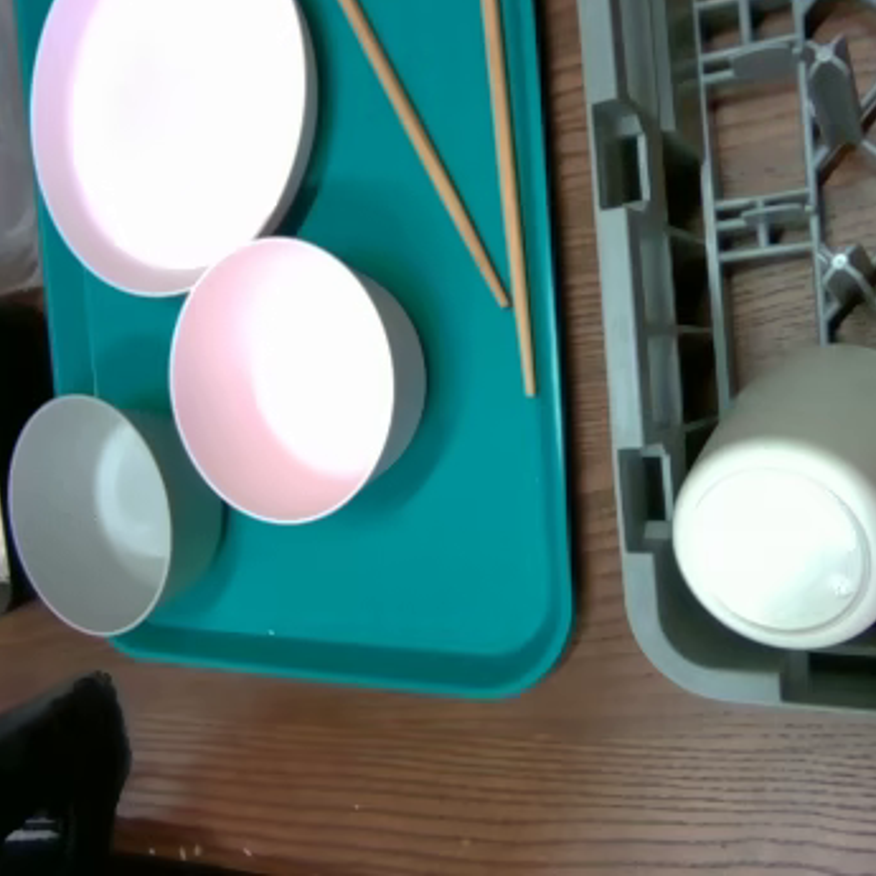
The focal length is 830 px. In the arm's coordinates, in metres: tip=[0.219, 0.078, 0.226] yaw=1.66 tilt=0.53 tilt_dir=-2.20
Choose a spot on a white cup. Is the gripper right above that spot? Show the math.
White cup: at (821, 483)
Spot straight below the gripper: (715, 516)
Error right in the picture ≈ 0.024 m
Error up in the picture ≈ 0.011 m
Picture right, in the arm's axes = (cos(yaw), sin(yaw)) = (cos(1.66), sin(1.66)) = (-0.089, 0.996)
Picture up, in the arm's axes = (-sin(yaw), cos(yaw)) = (-0.996, -0.089)
Move = error right × picture right + error up × picture up = 0.024 × (-0.089, 0.996) + 0.011 × (-0.996, -0.089) = (-0.013, 0.023) m
Goal = tip + move = (0.219, 0.078) + (-0.013, 0.023) = (0.206, 0.101) m
Length of the move = √((-0.013)² + 0.023²) = 0.026 m
Lined up (within 0.02 m)? 0.026 ≥ 0.02, so no
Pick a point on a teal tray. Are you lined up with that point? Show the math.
Teal tray: at (404, 595)
Spot straight below the gripper: (715, 516)
Error right in the picture ≈ -0.163 m
Error up in the picture ≈ -0.074 m
Picture right, in the arm's axes = (cos(yaw), sin(yaw)) = (cos(1.66), sin(1.66)) = (-0.089, 0.996)
Picture up, in the arm's axes = (-sin(yaw), cos(yaw)) = (-0.996, -0.089)
Move = error right × picture right + error up × picture up = -0.163 × (-0.089, 0.996) + (-0.074) × (-0.996, -0.089) = (0.088, -0.156) m
Goal = tip + move = (0.219, 0.078) + (0.088, -0.156) = (0.307, -0.078) m
Length of the move = √(0.088² + (-0.156)²) = 0.179 m
Lined up (within 0.02 m)? 0.179 ≥ 0.02, so no
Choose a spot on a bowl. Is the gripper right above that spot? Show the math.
Bowl: at (298, 359)
Spot straight below the gripper: (715, 516)
Error right in the picture ≈ -0.215 m
Error up in the picture ≈ 0.035 m
Picture right, in the arm's axes = (cos(yaw), sin(yaw)) = (cos(1.66), sin(1.66)) = (-0.089, 0.996)
Picture up, in the arm's axes = (-sin(yaw), cos(yaw)) = (-0.996, -0.089)
Move = error right × picture right + error up × picture up = -0.215 × (-0.089, 0.996) + 0.035 × (-0.996, -0.089) = (-0.016, -0.217) m
Goal = tip + move = (0.219, 0.078) + (-0.016, -0.217) = (0.203, -0.139) m
Length of the move = √((-0.016)² + (-0.217)²) = 0.218 m
Lined up (within 0.02 m)? 0.218 ≥ 0.02, so no
